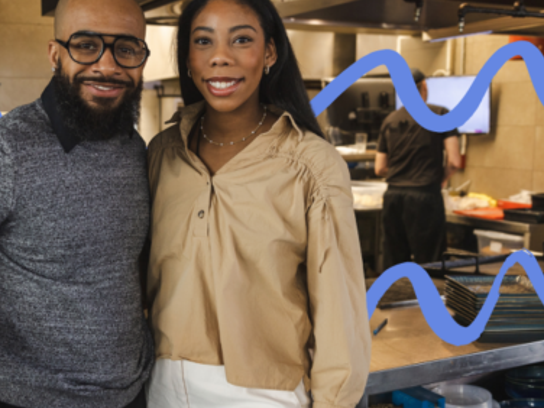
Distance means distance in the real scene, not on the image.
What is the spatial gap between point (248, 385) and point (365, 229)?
166 inches

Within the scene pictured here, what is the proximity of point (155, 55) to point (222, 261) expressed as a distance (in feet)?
17.3

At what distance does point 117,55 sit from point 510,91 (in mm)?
4937

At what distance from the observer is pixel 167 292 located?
1434mm

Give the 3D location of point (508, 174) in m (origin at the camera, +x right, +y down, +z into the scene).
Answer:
(1.90, -0.23, 5.82)

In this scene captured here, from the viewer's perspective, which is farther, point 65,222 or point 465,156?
point 465,156

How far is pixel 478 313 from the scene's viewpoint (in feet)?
6.79

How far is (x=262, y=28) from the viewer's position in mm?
1439

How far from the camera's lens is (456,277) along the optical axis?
7.75ft

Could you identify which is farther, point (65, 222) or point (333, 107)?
point (333, 107)

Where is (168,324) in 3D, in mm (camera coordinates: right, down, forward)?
(-217, 253, 1417)

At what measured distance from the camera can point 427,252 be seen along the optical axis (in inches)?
195

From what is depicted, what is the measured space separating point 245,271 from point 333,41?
5029mm

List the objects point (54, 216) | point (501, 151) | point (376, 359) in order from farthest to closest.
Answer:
point (501, 151) > point (376, 359) > point (54, 216)

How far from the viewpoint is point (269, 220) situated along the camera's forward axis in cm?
139

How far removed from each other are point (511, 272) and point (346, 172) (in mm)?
1252

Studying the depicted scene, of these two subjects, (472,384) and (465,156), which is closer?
(472,384)

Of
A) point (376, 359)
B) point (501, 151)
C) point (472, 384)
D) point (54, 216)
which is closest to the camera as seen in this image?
point (54, 216)

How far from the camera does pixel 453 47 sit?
21.1ft

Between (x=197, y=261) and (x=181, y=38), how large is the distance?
0.51 metres

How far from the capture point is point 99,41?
1331mm

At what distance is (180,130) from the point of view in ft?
4.98

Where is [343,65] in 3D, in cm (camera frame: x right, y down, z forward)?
(61, -121, 618)
